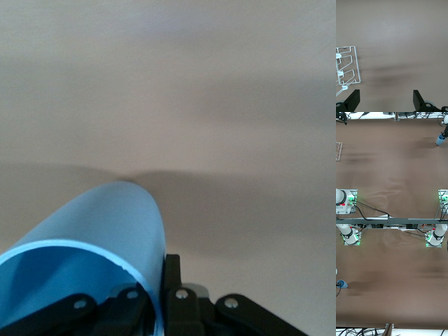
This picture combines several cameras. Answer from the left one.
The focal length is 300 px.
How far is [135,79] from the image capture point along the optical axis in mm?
209

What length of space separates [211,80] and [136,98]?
5.5cm

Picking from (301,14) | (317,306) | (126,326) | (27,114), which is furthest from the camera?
(317,306)

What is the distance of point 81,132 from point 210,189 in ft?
0.36

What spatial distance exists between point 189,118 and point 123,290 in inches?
5.20

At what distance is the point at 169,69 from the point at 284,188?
0.13 meters

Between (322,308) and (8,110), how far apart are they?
0.33m

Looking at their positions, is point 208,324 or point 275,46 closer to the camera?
point 208,324

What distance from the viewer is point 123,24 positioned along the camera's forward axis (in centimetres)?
19.6

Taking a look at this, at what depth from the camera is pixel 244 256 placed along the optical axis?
260 millimetres

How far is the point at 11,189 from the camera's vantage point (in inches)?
9.81

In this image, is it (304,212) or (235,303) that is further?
(304,212)

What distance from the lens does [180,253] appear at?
10.36 inches

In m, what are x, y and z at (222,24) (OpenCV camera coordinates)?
(0.036, -0.095, 0.192)

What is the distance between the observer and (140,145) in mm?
227

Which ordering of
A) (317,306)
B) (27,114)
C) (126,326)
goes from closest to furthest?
1. (126,326)
2. (27,114)
3. (317,306)

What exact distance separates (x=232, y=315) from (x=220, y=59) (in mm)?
160

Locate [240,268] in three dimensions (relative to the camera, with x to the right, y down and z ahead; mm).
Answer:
(66, 90, 265)

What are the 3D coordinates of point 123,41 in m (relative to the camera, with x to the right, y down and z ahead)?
(-0.030, -0.085, 0.200)

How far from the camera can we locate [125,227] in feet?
0.44

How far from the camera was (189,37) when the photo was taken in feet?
0.64

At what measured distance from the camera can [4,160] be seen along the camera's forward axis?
0.24 metres

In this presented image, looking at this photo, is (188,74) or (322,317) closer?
(188,74)
